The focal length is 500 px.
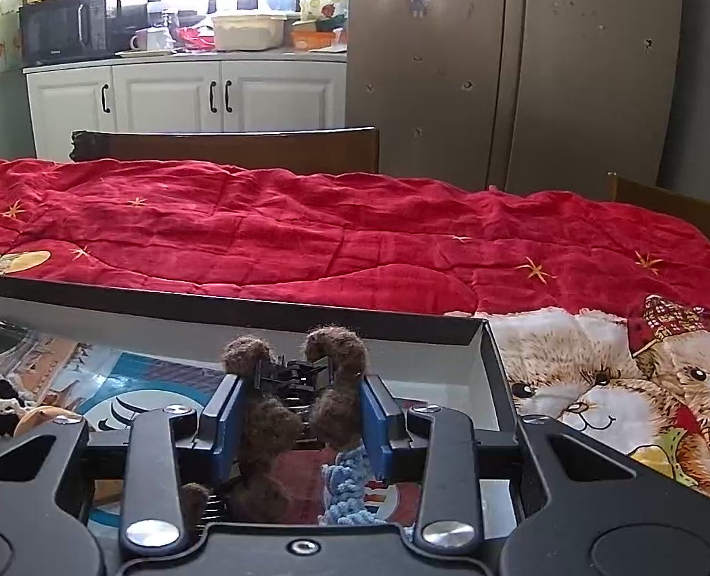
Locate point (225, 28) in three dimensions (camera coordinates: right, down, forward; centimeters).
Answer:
(-43.8, -91.3, 155.9)

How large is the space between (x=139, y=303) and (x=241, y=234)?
149 mm

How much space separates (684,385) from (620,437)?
7.4 cm

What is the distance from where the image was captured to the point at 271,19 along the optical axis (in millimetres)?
1594

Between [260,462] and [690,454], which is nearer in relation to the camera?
[260,462]

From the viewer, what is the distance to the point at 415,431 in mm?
102

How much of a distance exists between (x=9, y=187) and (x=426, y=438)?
536 mm

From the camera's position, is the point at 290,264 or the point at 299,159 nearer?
the point at 290,264

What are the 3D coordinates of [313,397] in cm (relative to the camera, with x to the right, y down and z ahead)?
(-1.1, 3.1, 14.1)

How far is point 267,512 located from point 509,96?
1260mm

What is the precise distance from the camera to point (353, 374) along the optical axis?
0.146m

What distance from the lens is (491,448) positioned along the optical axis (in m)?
0.089

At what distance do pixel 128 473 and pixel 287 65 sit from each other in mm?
1674

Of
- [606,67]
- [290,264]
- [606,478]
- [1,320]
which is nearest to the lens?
[606,478]

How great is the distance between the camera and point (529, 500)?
7.5 centimetres

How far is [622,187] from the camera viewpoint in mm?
549

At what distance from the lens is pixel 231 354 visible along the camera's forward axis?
0.142m

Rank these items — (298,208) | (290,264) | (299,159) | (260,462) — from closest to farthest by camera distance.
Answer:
(260,462), (290,264), (298,208), (299,159)

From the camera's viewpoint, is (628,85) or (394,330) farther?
(628,85)

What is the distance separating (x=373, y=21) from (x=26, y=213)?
39.76 inches

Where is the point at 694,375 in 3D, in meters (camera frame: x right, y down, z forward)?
(0.212, 0.056, 0.258)

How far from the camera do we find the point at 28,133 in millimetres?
1819

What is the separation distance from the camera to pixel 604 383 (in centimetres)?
26.1
